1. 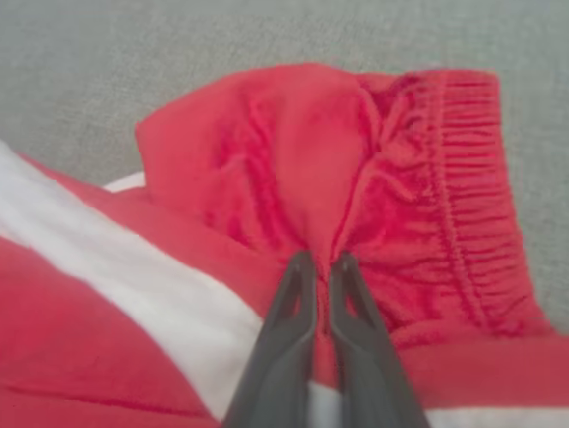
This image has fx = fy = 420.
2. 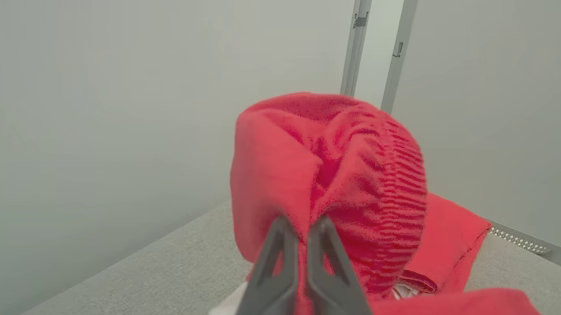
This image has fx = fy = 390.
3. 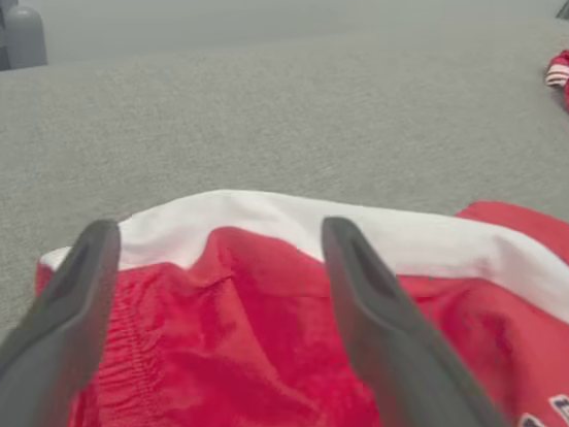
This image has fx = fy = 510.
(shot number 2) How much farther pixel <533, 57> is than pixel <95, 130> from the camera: 12.4 centimeters.
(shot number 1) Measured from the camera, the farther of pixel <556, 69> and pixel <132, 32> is pixel <132, 32>.
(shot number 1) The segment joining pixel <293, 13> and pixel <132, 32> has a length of 6.7 centimeters.
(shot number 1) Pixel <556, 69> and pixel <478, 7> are 4.7 centimeters apart.
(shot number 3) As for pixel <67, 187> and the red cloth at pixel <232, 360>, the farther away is pixel <67, 187>.
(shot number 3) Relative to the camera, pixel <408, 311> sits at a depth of 8.2 centimeters.
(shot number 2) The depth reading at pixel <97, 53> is 57.1 centimeters.
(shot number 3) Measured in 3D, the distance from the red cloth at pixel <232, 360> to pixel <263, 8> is 61.1 centimeters.
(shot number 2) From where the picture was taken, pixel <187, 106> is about 71.8 centimeters away.
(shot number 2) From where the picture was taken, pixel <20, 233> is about 57.9 centimeters away.
